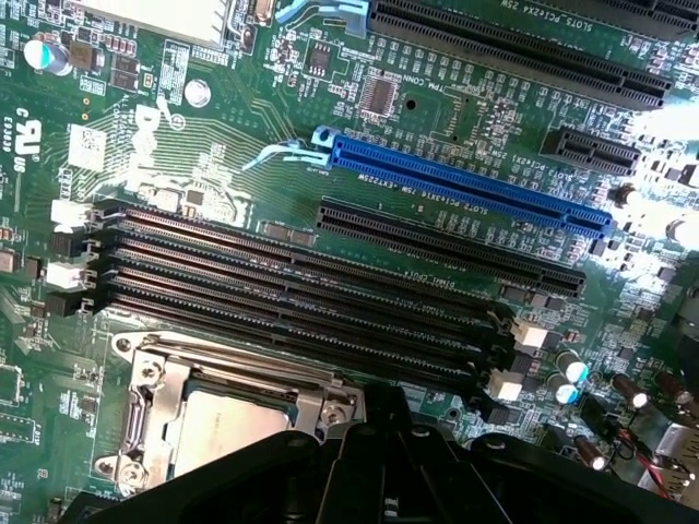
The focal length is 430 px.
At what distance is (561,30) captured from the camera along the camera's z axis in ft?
0.417

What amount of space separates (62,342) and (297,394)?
0.293ft

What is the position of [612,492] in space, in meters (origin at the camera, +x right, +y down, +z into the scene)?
(0.050, 0.043, 0.081)

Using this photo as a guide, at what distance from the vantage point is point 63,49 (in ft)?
0.427

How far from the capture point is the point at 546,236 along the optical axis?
0.145 metres

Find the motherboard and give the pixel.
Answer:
(218, 119)

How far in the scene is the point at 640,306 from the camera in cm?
15.1

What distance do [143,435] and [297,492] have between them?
9.6 centimetres

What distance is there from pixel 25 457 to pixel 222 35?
0.179 m

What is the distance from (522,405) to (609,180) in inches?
3.40

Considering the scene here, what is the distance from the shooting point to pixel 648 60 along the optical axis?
129mm

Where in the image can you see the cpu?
(225, 430)

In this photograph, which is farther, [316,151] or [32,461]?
[32,461]

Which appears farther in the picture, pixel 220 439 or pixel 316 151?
pixel 220 439

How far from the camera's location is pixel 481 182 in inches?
5.12

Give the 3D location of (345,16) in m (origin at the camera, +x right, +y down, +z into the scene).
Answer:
(-0.001, -0.069, 0.117)

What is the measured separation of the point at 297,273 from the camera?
0.483ft

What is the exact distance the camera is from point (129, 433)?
16.2cm

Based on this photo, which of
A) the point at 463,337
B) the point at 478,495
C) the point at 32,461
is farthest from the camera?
the point at 32,461
